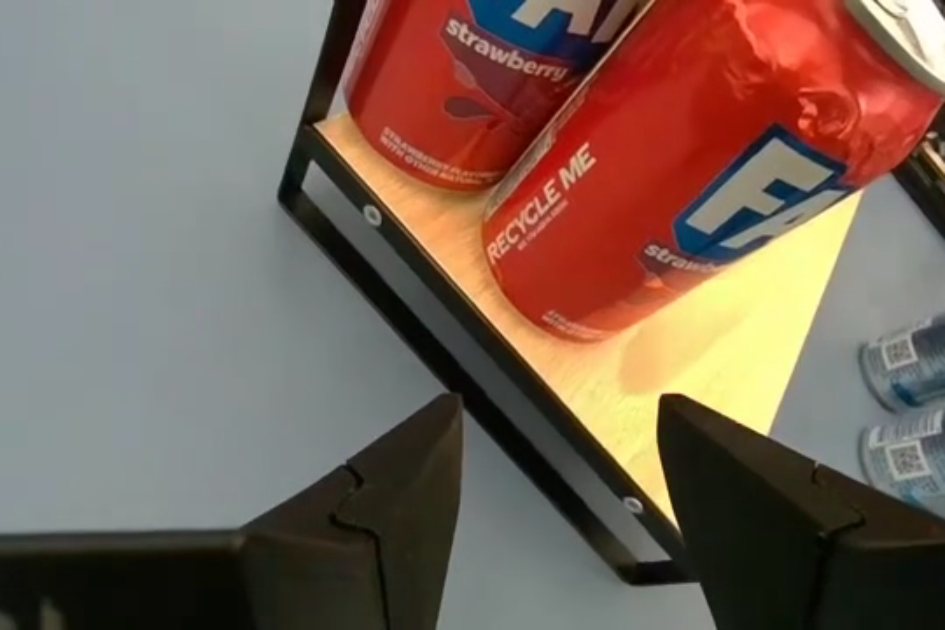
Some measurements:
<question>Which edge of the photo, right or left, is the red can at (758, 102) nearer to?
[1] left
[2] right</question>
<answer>2</answer>
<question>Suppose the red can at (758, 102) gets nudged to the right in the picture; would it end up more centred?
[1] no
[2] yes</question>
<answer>1</answer>
